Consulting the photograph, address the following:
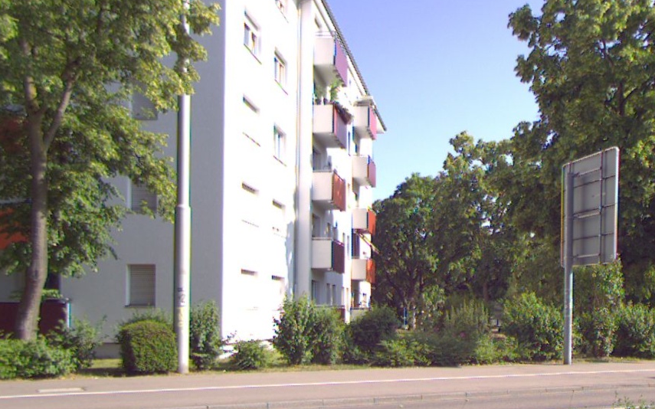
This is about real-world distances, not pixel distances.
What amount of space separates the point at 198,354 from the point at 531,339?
9709mm

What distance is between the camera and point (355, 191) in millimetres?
44330

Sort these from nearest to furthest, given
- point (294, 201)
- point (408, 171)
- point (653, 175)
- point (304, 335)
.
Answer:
point (304, 335)
point (294, 201)
point (653, 175)
point (408, 171)

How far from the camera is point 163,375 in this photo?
608 inches

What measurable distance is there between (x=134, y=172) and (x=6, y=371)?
5.31m

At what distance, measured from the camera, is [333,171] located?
32.3 m

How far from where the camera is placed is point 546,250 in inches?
1600

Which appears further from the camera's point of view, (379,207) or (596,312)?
(379,207)

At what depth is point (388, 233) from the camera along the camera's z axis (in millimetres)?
61866

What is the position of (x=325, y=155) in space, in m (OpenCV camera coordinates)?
(0.02, -2.15, 35.46)

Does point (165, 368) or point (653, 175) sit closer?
point (165, 368)

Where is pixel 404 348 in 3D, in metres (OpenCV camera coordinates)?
(2.03, 3.62, 19.49)

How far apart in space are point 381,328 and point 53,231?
861 centimetres

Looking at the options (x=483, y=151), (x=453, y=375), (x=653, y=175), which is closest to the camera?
(x=453, y=375)

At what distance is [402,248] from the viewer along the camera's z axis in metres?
72.2

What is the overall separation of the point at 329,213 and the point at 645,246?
47.4 ft

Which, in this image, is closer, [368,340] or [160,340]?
[160,340]

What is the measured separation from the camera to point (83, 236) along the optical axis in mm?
17551

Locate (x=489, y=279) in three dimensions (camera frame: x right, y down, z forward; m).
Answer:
(11.91, 5.24, 54.26)

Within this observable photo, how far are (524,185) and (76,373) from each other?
859 inches

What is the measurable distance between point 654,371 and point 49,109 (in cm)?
1468

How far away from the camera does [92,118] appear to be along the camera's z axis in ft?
60.3

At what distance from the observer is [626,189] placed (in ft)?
91.1
